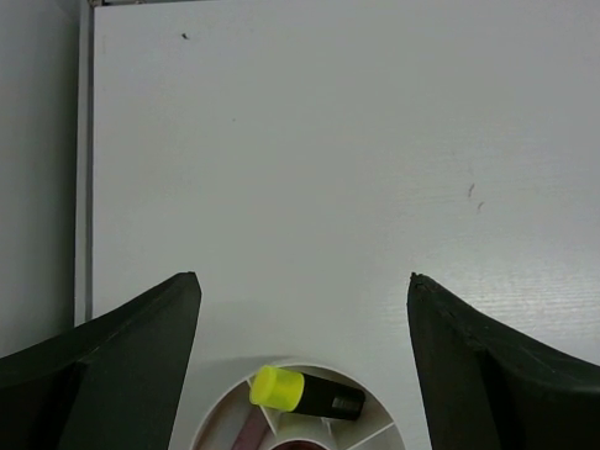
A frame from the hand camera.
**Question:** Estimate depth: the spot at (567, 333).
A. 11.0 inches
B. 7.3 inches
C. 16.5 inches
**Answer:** C

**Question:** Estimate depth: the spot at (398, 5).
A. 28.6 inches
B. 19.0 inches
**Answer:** B

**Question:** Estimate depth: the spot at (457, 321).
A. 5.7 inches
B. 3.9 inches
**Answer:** B

